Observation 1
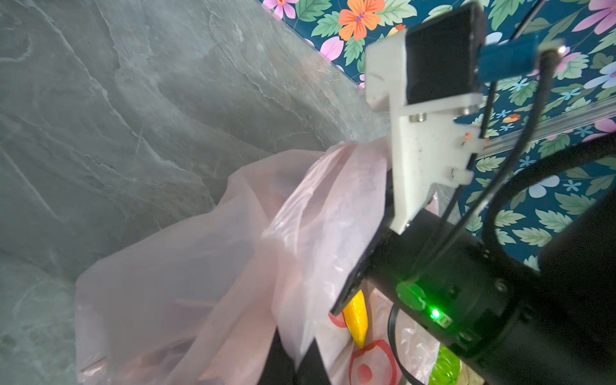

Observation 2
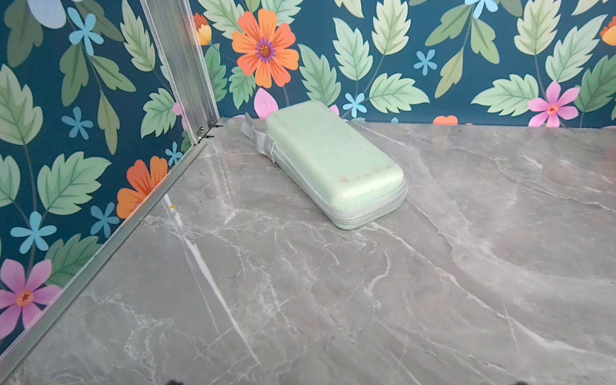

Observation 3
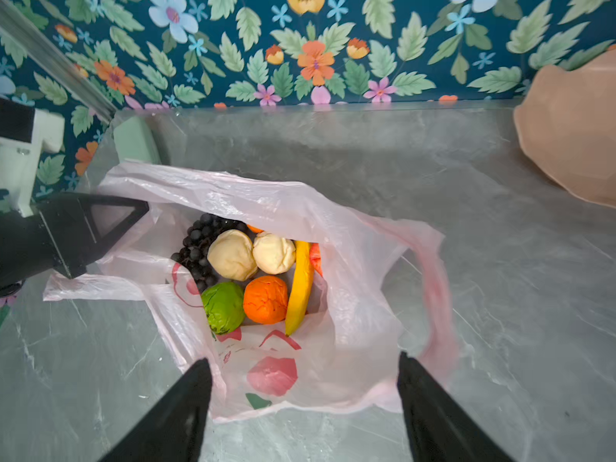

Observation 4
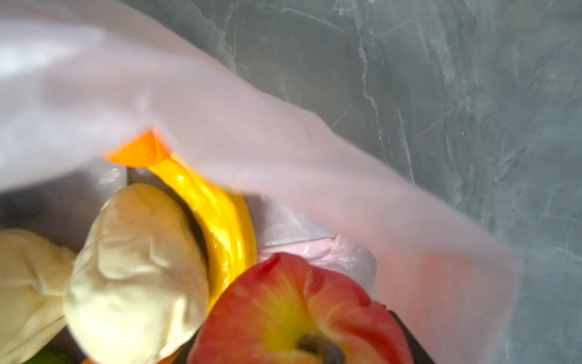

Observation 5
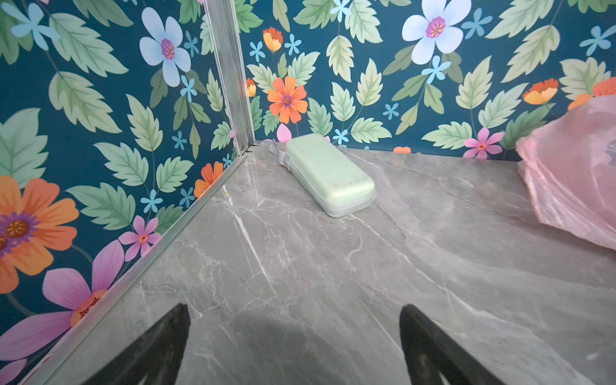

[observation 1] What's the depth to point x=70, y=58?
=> Maybe 17.3 centimeters.
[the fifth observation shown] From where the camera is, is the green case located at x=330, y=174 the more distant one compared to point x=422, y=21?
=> Nope
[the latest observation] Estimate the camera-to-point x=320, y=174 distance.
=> 28.0 centimeters from the camera.
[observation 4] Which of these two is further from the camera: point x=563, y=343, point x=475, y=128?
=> The more distant is point x=563, y=343.
